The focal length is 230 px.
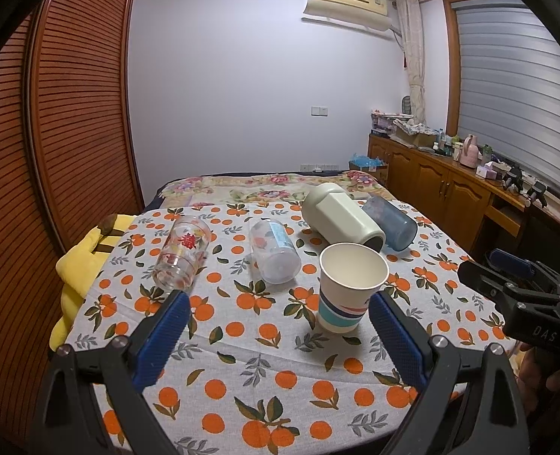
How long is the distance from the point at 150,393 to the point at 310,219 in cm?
33.6

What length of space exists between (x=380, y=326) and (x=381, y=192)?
132.5 cm

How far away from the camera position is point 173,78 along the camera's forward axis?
1.63 meters

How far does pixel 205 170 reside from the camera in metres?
2.16

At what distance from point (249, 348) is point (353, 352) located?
0.11m

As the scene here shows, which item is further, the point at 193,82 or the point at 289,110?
the point at 289,110

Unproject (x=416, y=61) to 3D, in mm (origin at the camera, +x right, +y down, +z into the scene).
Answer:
(1329, -1617, 1505)

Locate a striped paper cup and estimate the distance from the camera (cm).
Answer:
(348, 289), 18.7 cm

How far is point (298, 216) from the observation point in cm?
46.8

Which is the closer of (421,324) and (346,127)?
(421,324)

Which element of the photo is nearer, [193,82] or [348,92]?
[193,82]

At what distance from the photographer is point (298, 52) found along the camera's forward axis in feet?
5.59

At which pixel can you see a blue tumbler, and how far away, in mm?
(393, 221), 358 mm

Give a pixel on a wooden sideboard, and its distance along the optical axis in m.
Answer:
(451, 185), 1.244 m

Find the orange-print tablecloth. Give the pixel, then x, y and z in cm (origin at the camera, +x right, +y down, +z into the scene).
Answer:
[267, 358], at (-1.2, 13.2, 20.6)

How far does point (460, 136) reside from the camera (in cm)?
147.2

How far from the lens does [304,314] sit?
25.9 centimetres

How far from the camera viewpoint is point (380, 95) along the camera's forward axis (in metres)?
2.02

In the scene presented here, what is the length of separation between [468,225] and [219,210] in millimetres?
1495

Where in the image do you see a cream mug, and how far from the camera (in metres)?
(342, 215), 0.332 metres

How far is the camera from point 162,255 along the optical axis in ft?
0.86

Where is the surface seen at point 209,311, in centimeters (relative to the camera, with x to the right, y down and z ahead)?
(-8.4, 10.0, 25.6)

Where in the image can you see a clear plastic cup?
[275,251]
